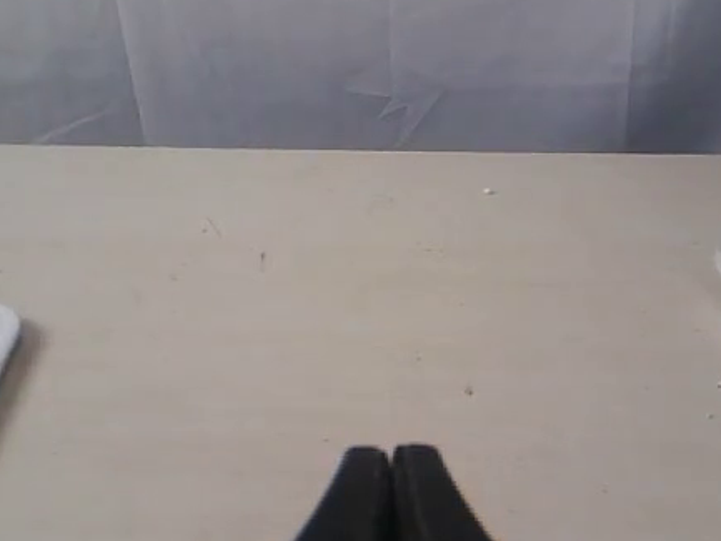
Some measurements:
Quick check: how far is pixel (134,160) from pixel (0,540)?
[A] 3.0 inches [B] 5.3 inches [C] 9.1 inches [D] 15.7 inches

D

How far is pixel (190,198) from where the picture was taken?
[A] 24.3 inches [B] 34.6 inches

A

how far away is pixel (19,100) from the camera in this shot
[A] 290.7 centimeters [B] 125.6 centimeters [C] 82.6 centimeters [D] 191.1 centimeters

C

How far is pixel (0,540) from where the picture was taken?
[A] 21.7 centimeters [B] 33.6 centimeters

B

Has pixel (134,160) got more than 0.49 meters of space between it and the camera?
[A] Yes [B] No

A

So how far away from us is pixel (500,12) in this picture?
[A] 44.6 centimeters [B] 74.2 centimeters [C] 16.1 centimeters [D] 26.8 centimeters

B

